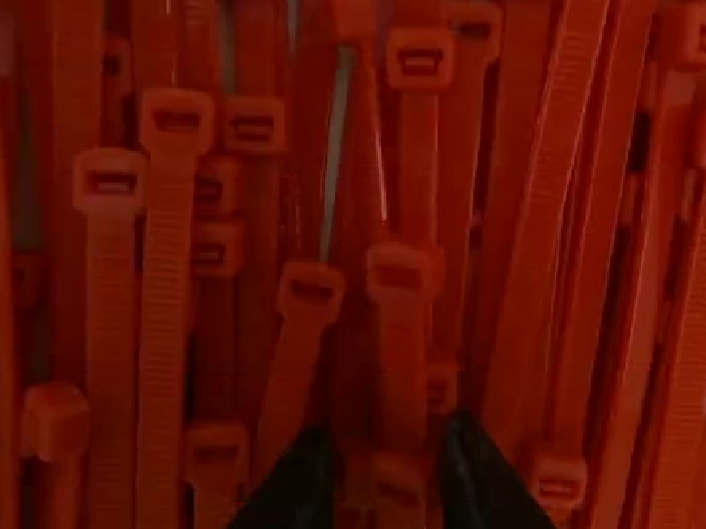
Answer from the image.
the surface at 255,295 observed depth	9.5 centimeters
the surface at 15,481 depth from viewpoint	9.7 centimeters
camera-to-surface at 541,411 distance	9.8 centimeters
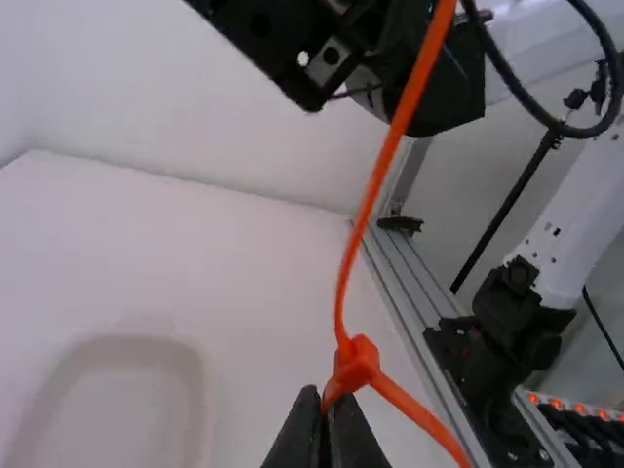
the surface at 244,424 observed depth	35.6 centimeters
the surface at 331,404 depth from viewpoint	7.1 centimeters
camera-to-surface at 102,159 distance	74.7 centimeters
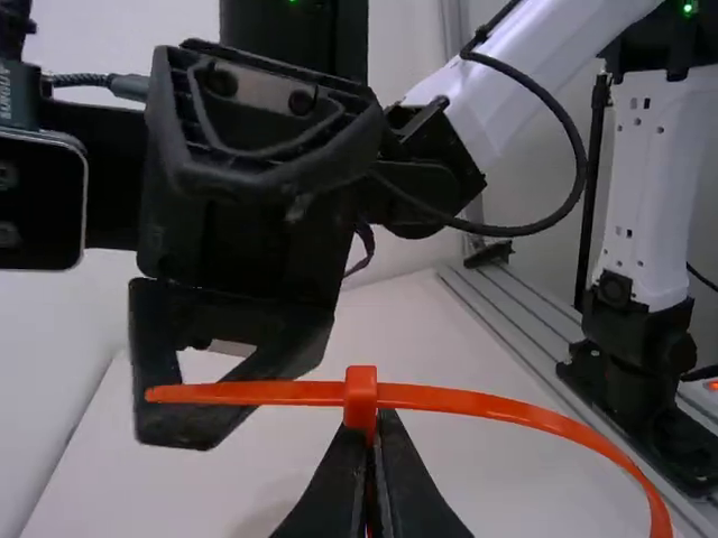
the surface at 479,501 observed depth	45.3 centimeters
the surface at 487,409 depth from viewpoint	9.0 centimeters
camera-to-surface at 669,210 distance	35.5 centimeters
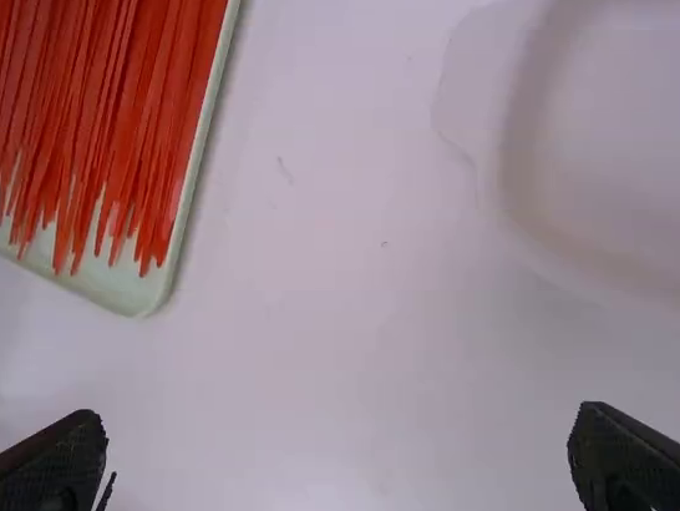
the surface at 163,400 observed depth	31.5 centimeters
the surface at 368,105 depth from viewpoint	25.8 centimeters
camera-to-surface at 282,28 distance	27.5 centimeters
